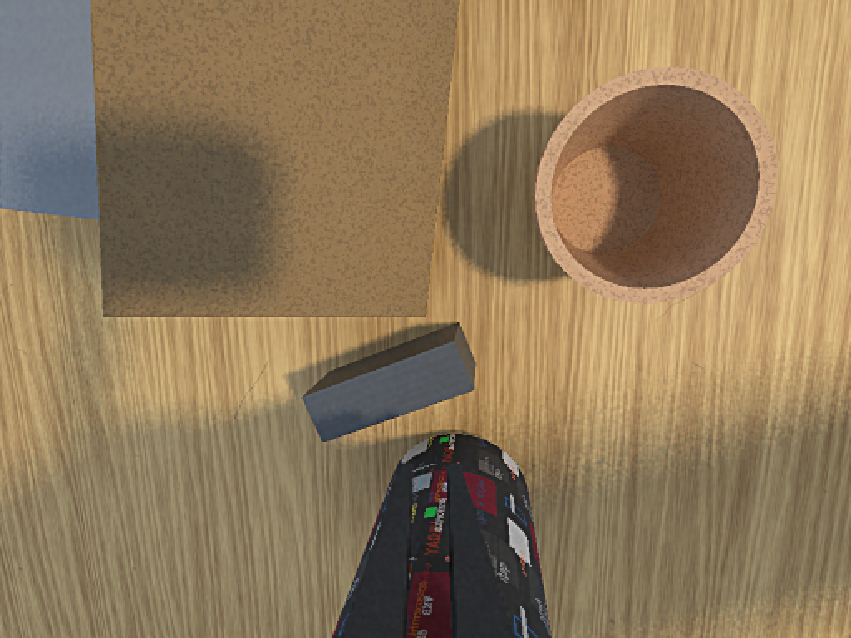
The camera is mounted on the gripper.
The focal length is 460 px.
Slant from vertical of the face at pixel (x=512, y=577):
0 degrees
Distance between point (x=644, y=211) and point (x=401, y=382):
0.117 meters
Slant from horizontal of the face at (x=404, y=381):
0 degrees
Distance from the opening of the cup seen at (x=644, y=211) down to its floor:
0.053 meters
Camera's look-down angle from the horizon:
77 degrees
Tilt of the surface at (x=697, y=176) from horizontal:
81 degrees
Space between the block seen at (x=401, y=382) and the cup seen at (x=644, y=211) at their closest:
0.046 meters
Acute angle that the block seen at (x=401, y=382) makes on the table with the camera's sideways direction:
23 degrees
